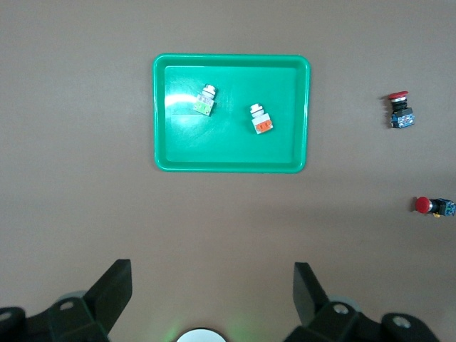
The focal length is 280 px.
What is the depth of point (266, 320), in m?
0.706
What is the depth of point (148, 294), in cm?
69.1
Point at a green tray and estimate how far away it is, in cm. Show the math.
Pixel: (232, 153)
Edge pixels: (153, 112), (308, 114)
Size in the image = sqrt((308 - 153)**2 + (114 - 112)**2) = 155 px
Actual size ~ 33.7 cm
Distance = focal length * actual size / size in the image = 280 * 33.7 / 155 = 60.9 cm
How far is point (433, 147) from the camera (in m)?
0.639
